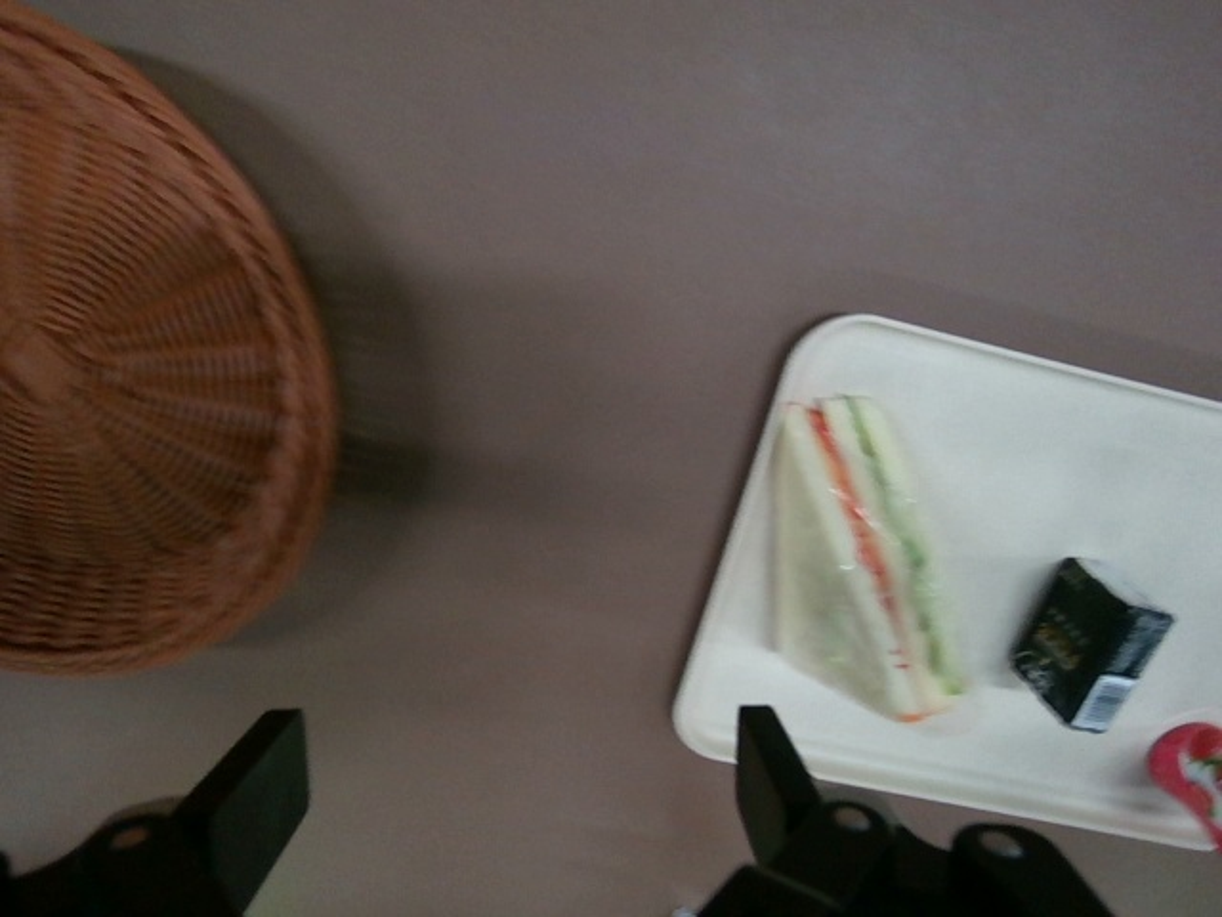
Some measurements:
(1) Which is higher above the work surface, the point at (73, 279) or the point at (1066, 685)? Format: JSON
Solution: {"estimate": "point at (1066, 685)"}
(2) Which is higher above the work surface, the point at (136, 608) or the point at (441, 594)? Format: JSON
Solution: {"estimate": "point at (136, 608)"}
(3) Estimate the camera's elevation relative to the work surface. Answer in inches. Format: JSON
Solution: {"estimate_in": 13.9}
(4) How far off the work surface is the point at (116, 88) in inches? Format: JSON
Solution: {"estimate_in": 2.0}
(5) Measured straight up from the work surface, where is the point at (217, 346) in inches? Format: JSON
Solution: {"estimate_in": 0.6}
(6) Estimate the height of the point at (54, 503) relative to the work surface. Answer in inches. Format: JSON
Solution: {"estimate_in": 0.7}
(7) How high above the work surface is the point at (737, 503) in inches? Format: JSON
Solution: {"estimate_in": 0.0}
